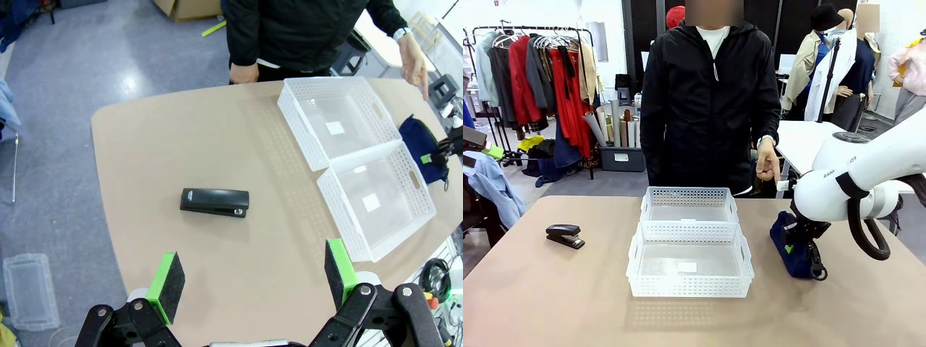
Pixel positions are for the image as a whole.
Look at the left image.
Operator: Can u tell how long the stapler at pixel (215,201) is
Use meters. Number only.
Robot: 0.113
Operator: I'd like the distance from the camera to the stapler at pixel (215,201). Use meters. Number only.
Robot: 0.427
